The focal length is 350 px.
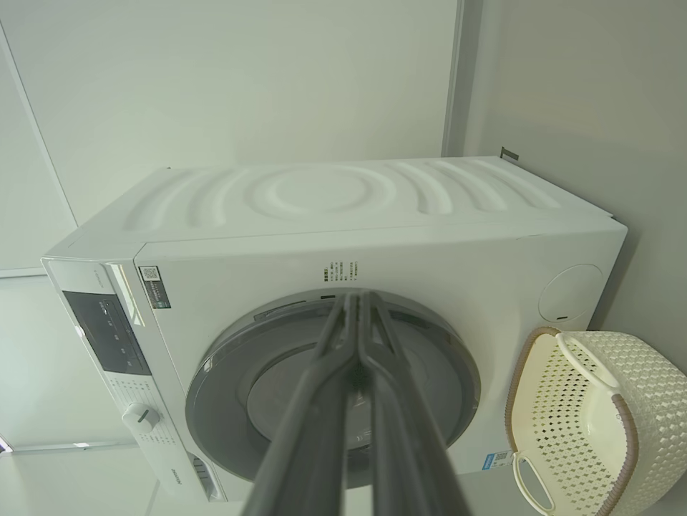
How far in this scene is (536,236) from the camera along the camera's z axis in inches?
18.27

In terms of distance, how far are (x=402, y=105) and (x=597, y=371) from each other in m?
0.791

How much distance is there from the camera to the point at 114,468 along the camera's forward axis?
4.319 feet

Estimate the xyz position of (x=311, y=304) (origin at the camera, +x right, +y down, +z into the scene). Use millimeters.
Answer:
(-42, 61, 461)

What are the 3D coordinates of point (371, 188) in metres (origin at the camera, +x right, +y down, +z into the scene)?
(0.047, -0.119, 0.607)

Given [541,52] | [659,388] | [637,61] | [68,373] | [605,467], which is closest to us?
[659,388]

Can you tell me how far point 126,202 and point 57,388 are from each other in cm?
105.5

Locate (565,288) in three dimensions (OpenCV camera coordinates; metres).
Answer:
(0.333, 0.046, 0.513)

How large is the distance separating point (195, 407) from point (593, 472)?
0.637m

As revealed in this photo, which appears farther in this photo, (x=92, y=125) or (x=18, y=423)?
(x=18, y=423)

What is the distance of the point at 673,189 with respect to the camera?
0.428m

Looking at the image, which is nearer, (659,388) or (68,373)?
(659,388)

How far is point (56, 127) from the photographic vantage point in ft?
2.982

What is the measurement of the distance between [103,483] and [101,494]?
4.2 cm

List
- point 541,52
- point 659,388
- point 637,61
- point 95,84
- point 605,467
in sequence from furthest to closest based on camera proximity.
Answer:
point 95,84 > point 541,52 > point 605,467 > point 637,61 > point 659,388

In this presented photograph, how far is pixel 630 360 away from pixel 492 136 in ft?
2.114

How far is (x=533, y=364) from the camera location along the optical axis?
576mm

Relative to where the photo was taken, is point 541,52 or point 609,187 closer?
point 609,187

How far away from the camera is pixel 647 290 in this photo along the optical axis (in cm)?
47.7

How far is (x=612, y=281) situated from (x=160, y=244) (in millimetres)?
661

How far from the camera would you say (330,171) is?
689 mm

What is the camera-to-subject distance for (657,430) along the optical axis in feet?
1.204

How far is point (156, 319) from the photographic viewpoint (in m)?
0.467
